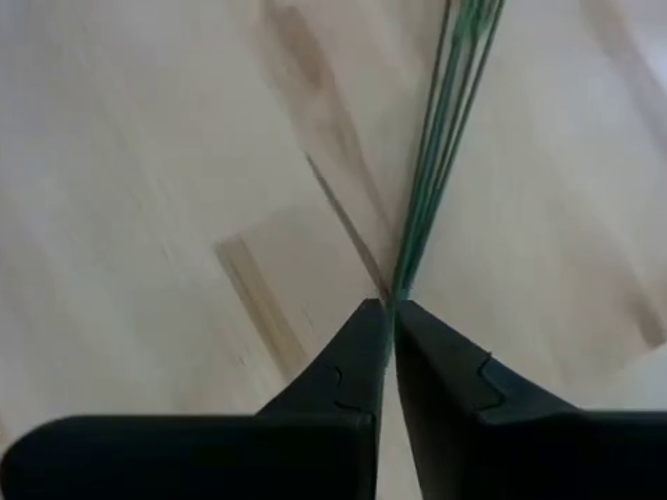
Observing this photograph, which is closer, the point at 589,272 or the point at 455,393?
the point at 455,393

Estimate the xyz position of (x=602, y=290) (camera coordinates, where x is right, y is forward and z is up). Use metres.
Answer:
(0.099, 0.161, -0.015)

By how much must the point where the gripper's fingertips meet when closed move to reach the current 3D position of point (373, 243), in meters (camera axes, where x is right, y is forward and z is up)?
(-0.002, 0.050, 0.020)

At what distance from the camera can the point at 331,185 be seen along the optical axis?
0.159 m

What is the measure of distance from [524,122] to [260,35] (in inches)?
3.96

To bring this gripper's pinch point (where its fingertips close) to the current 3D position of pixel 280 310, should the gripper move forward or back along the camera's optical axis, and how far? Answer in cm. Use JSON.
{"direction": "forward", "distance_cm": 4.9}

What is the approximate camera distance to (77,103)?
0.518 ft

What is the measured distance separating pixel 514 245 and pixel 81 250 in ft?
0.497

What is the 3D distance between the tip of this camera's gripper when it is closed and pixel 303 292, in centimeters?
5.6

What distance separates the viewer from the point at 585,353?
16.0 centimetres

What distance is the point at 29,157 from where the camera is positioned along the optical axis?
15.7cm

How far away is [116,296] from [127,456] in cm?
13.5

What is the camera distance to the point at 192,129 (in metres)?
0.159

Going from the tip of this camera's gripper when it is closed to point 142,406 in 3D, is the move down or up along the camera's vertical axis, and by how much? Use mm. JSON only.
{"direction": "down", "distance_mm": 36}

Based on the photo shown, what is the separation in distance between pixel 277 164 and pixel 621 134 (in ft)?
0.422

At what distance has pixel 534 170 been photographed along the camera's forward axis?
0.161 m

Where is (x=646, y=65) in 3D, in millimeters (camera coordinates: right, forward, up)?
(119, 164, 70)

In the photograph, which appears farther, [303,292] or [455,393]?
[303,292]

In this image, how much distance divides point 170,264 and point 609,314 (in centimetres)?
15.9

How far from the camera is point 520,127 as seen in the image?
162 millimetres

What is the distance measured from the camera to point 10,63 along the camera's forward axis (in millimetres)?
158

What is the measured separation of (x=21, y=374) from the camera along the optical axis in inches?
6.11

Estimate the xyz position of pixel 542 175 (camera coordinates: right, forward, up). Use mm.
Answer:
(77, 161, 27)

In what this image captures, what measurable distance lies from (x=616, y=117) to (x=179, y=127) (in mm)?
160
